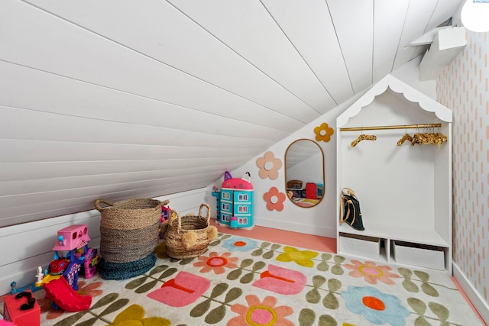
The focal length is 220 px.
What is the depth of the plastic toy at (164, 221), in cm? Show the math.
Edge pixels: (166, 205), (162, 238)
Real size ≈ 37.3 cm
Size in pixels = √((166 − 162)² + (238 − 205)²) = 33 px
Depth = focal length × real size / size in pixels = 220 × 37.3 / 33 = 248.7 cm
